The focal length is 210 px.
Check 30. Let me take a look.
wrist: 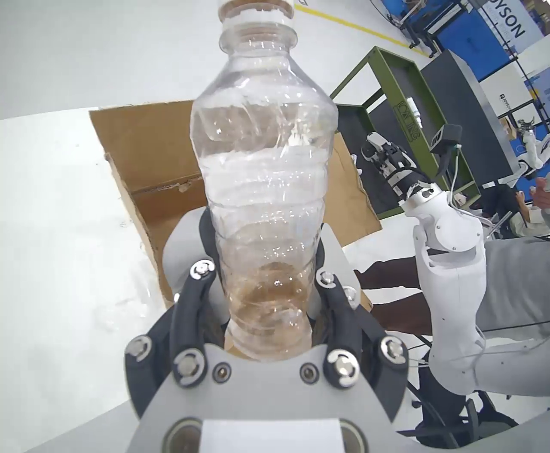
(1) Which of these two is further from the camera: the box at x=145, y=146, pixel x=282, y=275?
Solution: The box at x=145, y=146.
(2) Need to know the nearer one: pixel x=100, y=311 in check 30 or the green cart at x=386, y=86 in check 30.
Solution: That's pixel x=100, y=311 in check 30.
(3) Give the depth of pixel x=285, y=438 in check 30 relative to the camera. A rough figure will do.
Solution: Roughly 5 centimetres.
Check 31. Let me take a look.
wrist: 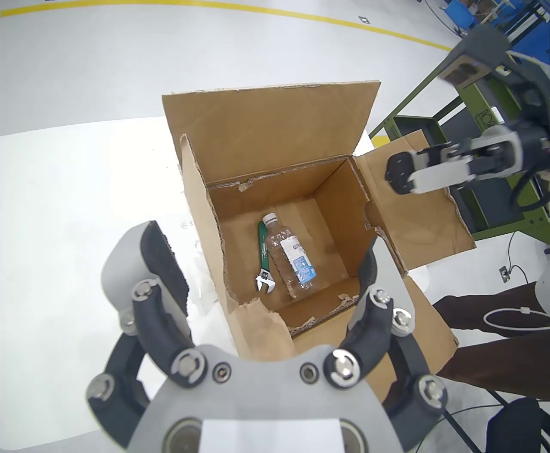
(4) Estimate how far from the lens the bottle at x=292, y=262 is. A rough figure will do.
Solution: It's about 40 centimetres away.
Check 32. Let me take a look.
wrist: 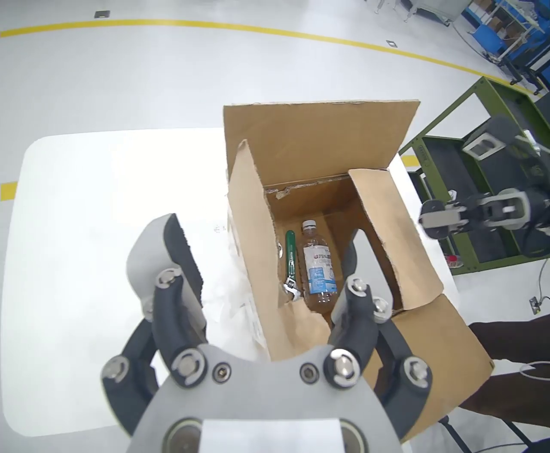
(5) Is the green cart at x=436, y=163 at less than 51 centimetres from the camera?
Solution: No
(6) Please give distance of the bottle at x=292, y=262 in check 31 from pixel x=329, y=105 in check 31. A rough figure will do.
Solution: 27 centimetres or so.
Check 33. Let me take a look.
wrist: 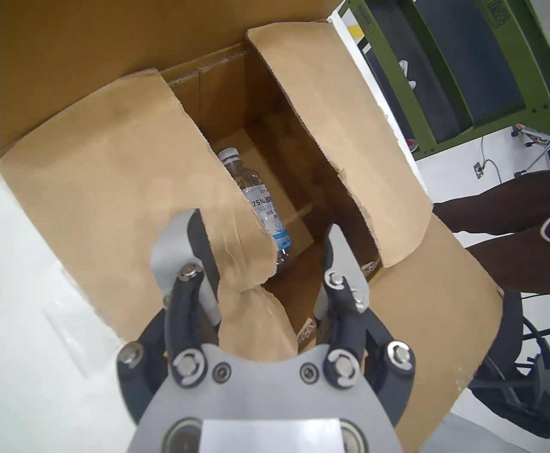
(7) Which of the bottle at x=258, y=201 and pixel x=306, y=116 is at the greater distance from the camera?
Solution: The bottle at x=258, y=201 is the more distant one.
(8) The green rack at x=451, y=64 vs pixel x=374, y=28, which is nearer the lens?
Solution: That would be pixel x=374, y=28.
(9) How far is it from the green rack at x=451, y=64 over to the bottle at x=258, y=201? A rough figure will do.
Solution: Around 128 centimetres, point to point.
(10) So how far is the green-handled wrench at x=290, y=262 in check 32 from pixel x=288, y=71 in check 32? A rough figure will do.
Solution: Looks like 177 centimetres.
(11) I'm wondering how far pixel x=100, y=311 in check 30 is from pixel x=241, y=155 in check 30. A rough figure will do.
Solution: It comes to 45 centimetres.
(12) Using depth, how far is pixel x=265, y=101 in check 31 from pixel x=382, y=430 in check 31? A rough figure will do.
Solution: I'd say 27 centimetres.
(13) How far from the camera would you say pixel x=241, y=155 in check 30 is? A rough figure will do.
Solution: The depth is 8 centimetres.
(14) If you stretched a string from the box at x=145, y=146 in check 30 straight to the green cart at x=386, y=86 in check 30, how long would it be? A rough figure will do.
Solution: Best guess: 94 centimetres.
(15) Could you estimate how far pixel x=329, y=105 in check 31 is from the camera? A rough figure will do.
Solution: Roughly 27 centimetres.
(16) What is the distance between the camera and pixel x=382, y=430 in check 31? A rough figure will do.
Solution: 4 centimetres.
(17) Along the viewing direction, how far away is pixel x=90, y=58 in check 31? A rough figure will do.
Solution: It's about 111 centimetres away.
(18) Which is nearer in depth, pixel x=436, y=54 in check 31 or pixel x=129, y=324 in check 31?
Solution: Pixel x=129, y=324 in check 31, it seems.
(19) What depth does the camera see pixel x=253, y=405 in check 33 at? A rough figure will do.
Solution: 5 centimetres from the camera.
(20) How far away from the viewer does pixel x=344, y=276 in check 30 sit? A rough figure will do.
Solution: 10 centimetres from the camera.
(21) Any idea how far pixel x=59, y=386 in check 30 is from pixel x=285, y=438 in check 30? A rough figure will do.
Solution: It comes to 49 centimetres.
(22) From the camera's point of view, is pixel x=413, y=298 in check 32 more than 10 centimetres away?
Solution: Yes
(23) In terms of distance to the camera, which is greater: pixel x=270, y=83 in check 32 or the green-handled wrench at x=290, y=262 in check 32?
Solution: Pixel x=270, y=83 in check 32 is more distant.
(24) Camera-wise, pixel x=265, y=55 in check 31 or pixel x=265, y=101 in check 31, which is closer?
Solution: Pixel x=265, y=101 in check 31 sits closer.
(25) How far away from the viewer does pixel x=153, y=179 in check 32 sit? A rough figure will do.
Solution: It's about 45 centimetres away.
